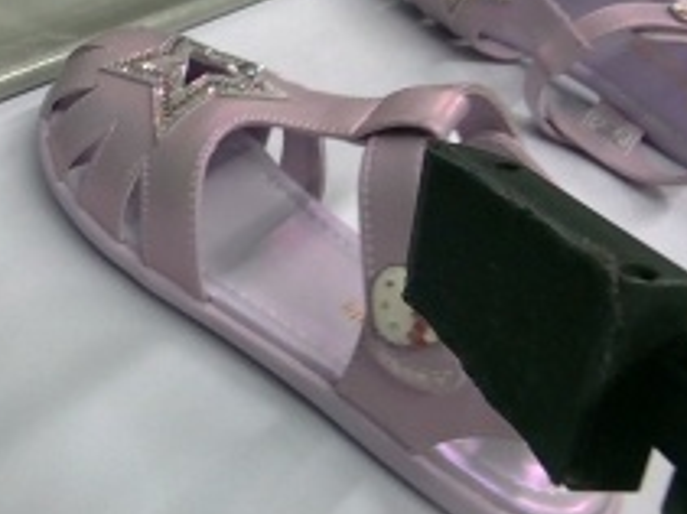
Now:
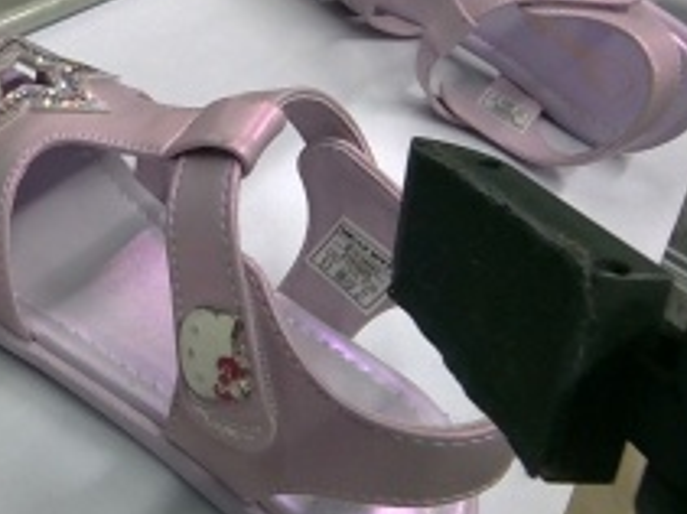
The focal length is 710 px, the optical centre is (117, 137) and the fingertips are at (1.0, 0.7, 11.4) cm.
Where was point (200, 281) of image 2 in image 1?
[393, 242]
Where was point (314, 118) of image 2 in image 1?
[476, 113]
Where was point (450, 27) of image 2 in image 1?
[563, 50]
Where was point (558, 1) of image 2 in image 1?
[673, 28]
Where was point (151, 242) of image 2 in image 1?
[300, 225]
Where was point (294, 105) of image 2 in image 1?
[469, 97]
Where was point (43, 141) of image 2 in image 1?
[233, 122]
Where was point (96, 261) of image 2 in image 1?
[253, 239]
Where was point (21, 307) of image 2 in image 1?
[201, 271]
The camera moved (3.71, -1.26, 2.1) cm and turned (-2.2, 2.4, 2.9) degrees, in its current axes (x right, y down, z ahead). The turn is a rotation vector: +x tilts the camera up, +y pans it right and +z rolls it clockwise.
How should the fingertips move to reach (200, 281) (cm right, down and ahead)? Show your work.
Same point in image 1: (393, 242)
Lens distortion: small
Without the rotation = (393, 242) rotated by (2.2, -2.4, -2.9) degrees = (362, 200)
Disparity in x = 362 - 200 = 162 px
Pixels from centre = 362 - 117 = 245 px
Depth = (focal length * move right - pixels from centre * move ahead) / disparity = (710 * 3.71 - 245 * 2.1) / 162 = (2634.1 - 514.5) / 162 = 2119.6 / 162 = 13.1 cm
Right of the camera = (x - centre x) * depth / focal length = (200 - 117) * 13.1 / 710 = 1.5 cm
Down from the camera = (y - centre y) * depth / focal length = (281 - 137) * 13.1 / 710 = 2.7 cm
From the fingertips = (right, down, depth) - fingertips = (1.5, 2.7, 13.1) - (1.0, 0.7, 11.4) = (0.5, 2.0, 1.7) cm
Between the fingers? no
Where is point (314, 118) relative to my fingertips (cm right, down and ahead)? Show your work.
Same point in image 1: (476, 113)
Lens distortion: small
Without the rotation = (476, 113) rotated by (2.2, -2.4, -2.9) degrees = (438, 69)
Disparity in x = 438 - 314 = 124 px
Pixels from centre = 438 - 117 = 321 px
Depth = (focal length * move right - pixels from centre * move ahead) / disparity = (710 * 3.71 - 321 * 2.1) / 124 = (2634.1 - 674.1) / 124 = 1960 / 124 = 15.8 cm
Right of the camera = (x - centre x) * depth / focal length = (314 - 117) * 15.8 / 710 = 4.4 cm
Down from the camera = (y - centre y) * depth / focal length = (118 - 137) * 15.8 / 710 = -0.4 cm
From the fingertips = (right, down, depth) - fingertips = (4.4, -0.4, 15.8) - (1.0, 0.7, 11.4) = (3.4, -1.1, 4.4) cm
Between the fingers? no
